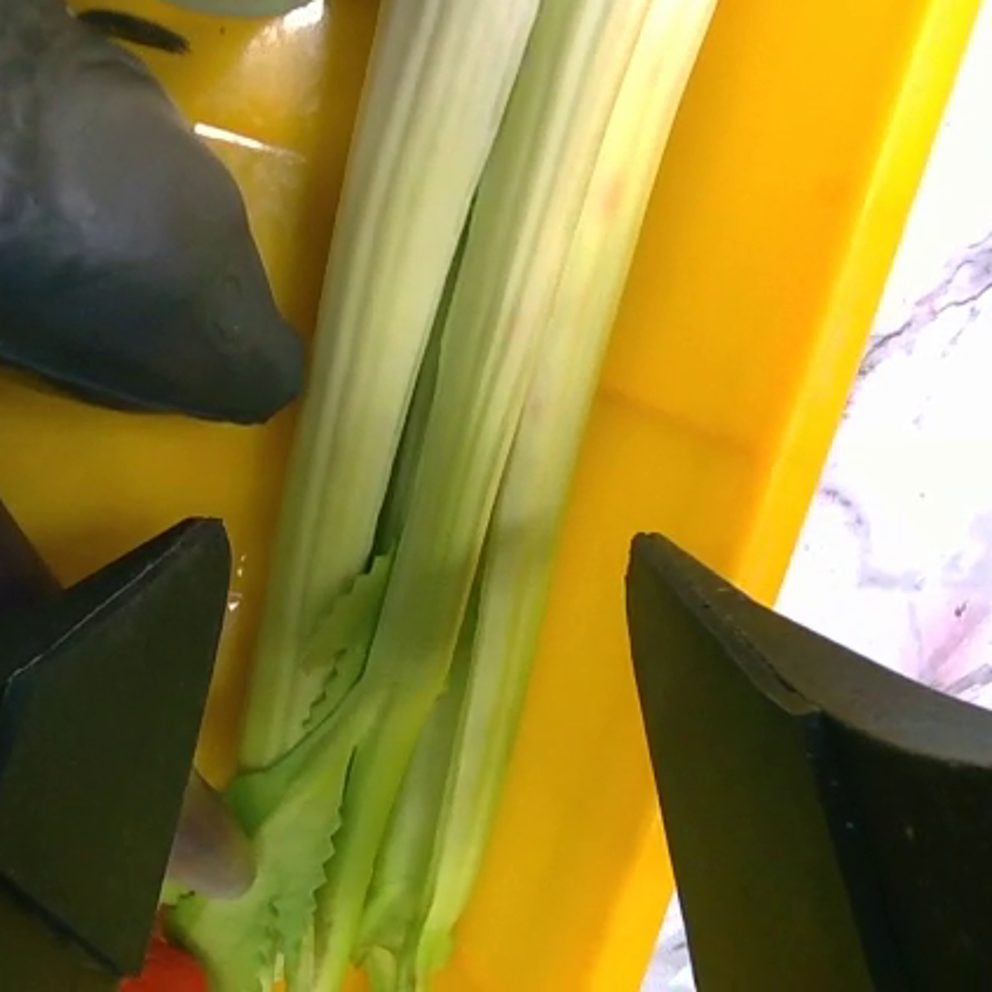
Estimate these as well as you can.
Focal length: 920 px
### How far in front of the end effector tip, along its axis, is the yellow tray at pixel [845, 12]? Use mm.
53 mm

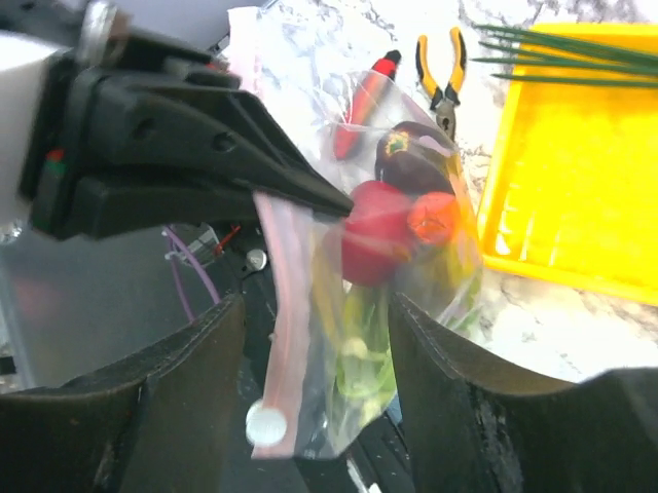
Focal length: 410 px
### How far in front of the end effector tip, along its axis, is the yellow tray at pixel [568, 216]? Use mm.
206 mm

